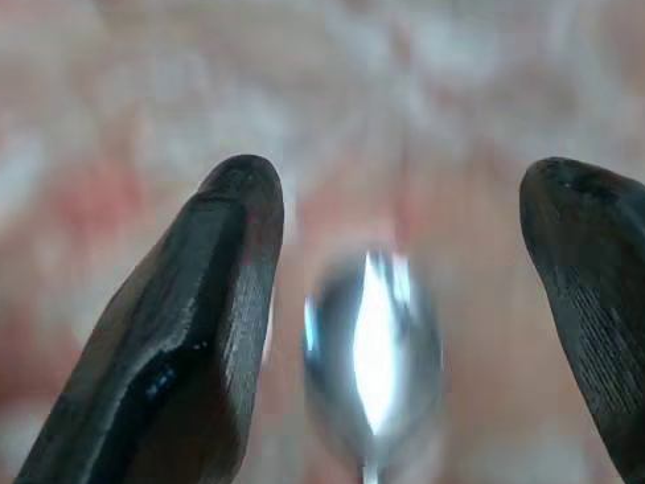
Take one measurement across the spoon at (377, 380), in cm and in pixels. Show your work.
True span: about 3.8 cm
Opposite edges: (305, 380), (440, 380)
Span in the image = 440 - 305 = 135 px
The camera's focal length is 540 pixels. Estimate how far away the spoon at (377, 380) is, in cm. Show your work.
Depth = focal length * true span / span in the image = 540 * 3.8 / 135 = 15.2 cm
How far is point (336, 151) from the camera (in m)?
0.232
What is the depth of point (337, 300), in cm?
17.1
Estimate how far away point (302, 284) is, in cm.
17.7
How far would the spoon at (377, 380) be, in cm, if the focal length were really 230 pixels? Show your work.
Depth = focal length * true span / span in the image = 230 * 3.8 / 135 = 6.5 cm
